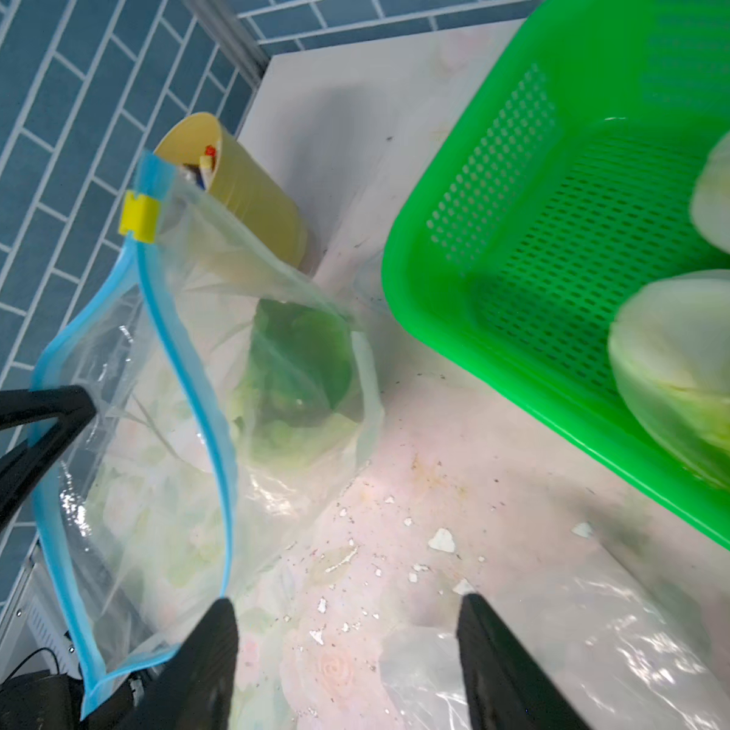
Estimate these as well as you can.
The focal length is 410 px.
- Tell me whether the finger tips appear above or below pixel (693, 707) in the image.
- In the image, the finger tips are above pixel (693, 707).
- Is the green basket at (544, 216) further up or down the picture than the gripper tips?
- The green basket at (544, 216) is further up in the picture.
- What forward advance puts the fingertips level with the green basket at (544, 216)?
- 30.4 cm from the fingertips.
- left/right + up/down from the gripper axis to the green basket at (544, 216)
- It's 17.1 cm right and 4.7 cm up in the gripper's frame.
